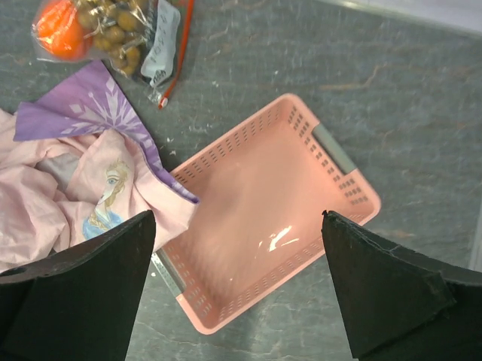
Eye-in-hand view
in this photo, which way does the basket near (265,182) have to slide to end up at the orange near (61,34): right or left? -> left
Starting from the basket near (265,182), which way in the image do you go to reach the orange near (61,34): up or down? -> up
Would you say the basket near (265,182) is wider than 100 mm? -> yes
